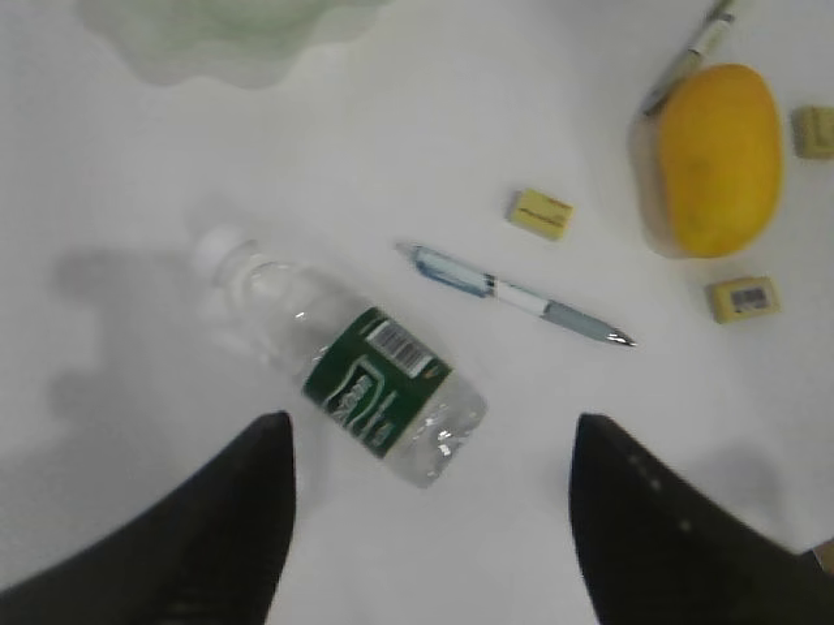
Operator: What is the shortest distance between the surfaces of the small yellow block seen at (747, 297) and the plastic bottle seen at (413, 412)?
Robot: 0.151 metres
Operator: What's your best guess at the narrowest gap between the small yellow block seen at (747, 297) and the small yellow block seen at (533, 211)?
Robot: 0.090 metres
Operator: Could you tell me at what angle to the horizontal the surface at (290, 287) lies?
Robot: 0°
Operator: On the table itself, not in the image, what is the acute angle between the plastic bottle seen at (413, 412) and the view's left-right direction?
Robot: 41°
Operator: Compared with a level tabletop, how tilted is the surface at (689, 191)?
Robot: 57°
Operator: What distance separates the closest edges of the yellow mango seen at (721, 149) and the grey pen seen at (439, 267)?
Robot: 0.054 metres
